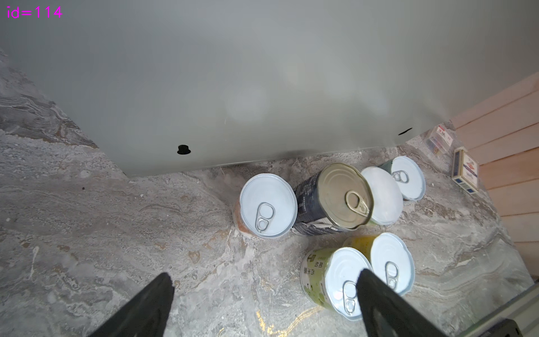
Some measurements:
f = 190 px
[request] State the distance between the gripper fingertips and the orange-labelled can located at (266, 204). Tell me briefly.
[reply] Something like 13.8 cm.
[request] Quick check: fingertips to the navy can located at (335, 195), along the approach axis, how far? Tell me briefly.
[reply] Estimated 11.6 cm.
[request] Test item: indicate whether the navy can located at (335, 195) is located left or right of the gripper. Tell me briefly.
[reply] Right, as far as I can tell.
